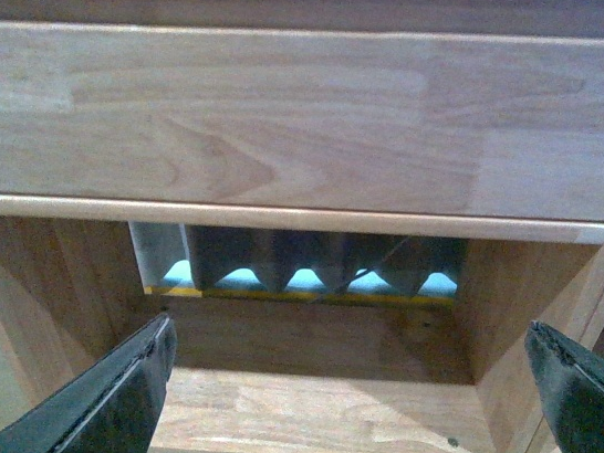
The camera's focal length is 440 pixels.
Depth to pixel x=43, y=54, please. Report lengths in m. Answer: 0.314 m
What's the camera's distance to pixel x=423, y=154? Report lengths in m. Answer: 0.331 m
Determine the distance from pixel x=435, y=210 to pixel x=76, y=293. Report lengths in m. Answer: 0.464 m
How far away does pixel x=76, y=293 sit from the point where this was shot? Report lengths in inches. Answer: 22.5 in
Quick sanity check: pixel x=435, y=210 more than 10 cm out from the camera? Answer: yes
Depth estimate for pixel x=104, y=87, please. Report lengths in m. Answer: 0.323 m
